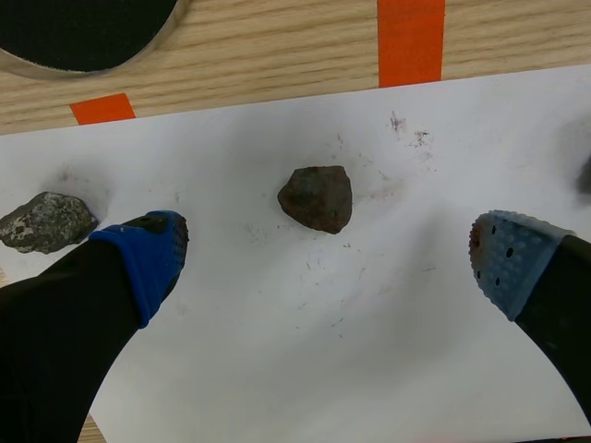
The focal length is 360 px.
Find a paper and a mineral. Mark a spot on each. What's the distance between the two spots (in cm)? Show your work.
Paper: pixel (304, 359), depth: about 17.7 cm
Mineral: pixel (315, 197), depth: about 11.8 cm
Gap across the image: about 7.4 cm
Depth gap = 17.7 - 11.8 = 5.9 cm
Straight-line distance = sqrt(gap across the image^2 + depth gap^2) = sqrt(7.4^2 + 5.9^2) = 9.5 cm
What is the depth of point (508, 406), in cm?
19.5
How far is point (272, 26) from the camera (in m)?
0.111
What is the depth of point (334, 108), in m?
0.123
